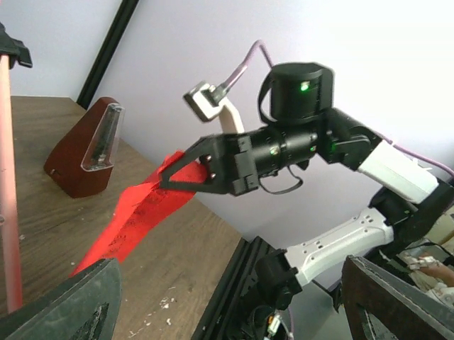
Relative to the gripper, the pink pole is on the left.
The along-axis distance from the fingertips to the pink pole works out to 6.3 inches.
